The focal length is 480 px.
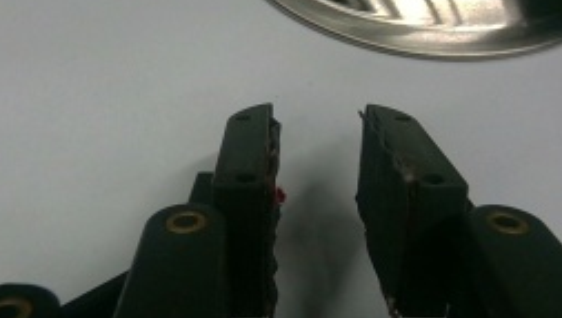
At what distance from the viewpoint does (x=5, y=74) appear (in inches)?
5.55

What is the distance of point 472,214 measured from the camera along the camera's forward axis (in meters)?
0.067

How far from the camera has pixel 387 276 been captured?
7.8 cm

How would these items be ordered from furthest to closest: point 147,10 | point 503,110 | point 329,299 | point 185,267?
point 147,10
point 503,110
point 329,299
point 185,267

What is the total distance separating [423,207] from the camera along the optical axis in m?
0.069

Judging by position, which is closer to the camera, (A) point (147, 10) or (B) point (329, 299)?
(B) point (329, 299)

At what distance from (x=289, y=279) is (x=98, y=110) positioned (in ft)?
0.232

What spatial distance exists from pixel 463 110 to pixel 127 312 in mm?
106

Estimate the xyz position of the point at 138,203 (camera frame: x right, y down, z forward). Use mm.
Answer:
(-35, 11, 119)

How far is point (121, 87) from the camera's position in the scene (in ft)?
0.449

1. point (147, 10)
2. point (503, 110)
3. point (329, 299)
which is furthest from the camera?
point (147, 10)

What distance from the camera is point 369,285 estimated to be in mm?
107

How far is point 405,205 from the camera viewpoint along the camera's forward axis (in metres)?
0.070

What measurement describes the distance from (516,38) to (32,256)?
140mm

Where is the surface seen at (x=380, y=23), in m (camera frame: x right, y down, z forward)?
(0.029, -0.040, 0.140)

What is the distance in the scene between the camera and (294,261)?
11.0 centimetres

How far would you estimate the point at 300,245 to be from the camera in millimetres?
112

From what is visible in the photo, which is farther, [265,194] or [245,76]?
[245,76]

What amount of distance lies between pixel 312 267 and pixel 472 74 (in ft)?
0.234

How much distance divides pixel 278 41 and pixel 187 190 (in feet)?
0.177

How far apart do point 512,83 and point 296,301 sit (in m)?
0.084

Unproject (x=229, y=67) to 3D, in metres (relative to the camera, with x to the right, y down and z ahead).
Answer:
(-0.015, -0.027, 0.139)
